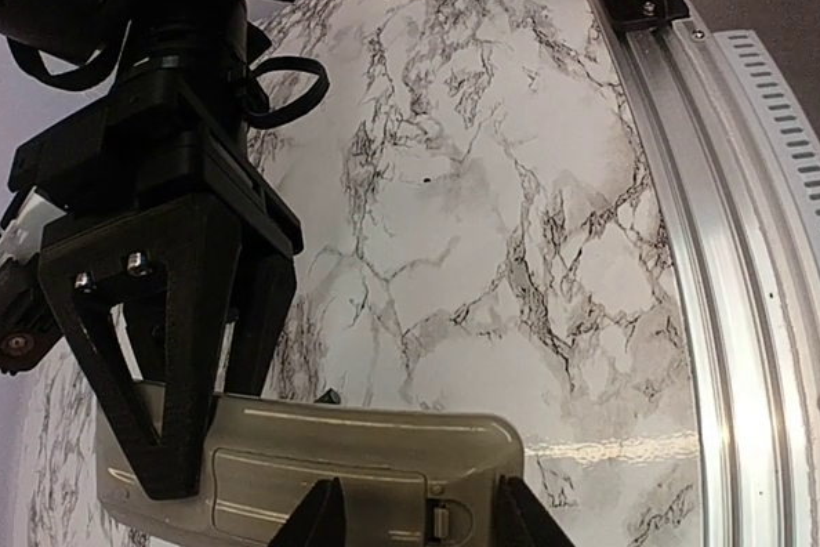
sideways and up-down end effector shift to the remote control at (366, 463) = left by 12 millimetres and up by 2 millimetres
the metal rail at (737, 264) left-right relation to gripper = right
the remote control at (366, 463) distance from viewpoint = 101 millimetres
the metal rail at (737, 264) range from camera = 218 millimetres
